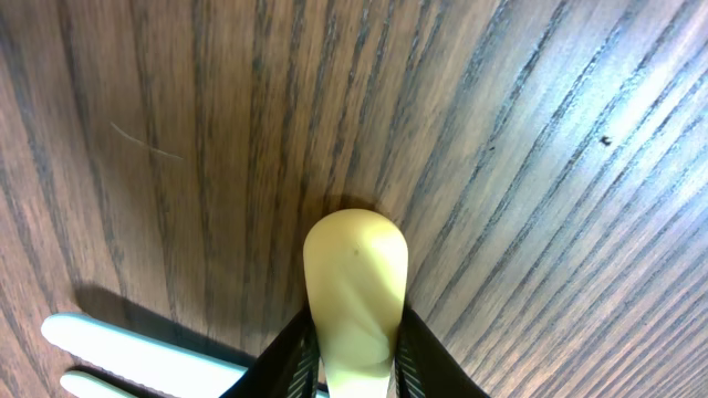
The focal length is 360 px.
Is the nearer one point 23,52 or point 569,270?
point 23,52

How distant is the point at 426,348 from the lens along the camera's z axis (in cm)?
6.9

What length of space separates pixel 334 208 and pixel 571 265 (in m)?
0.059

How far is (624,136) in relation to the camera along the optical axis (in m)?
0.069

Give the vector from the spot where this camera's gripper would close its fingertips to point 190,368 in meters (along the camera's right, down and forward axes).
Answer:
(-0.044, 0.012, 0.004)

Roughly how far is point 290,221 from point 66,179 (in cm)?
4.6

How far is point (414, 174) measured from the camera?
0.240 feet

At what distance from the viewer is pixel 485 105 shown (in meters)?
0.066

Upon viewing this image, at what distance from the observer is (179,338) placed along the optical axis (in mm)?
98

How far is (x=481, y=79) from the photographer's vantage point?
6.3 centimetres

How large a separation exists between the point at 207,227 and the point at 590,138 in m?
0.081

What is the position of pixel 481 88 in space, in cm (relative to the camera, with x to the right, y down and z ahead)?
(2.4, -2.0, 6.4)

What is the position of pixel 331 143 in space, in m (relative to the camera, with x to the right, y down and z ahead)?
(-0.004, -0.010, 0.069)

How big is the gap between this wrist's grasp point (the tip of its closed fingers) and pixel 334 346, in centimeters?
0.9

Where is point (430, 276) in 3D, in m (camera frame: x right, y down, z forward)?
(0.019, 0.019, 0.087)

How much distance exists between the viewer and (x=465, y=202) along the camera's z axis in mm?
77

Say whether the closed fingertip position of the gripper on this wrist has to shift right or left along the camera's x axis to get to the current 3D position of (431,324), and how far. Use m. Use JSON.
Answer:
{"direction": "right", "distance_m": 0.022}

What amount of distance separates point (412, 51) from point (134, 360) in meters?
0.104

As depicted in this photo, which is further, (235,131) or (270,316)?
(270,316)

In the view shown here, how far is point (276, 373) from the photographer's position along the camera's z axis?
0.201ft

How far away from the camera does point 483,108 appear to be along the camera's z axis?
0.066m

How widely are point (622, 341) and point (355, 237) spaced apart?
0.287 feet

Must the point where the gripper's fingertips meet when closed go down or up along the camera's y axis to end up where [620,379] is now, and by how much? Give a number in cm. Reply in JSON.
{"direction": "down", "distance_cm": 2.2}

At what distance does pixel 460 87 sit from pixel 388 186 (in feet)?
0.077
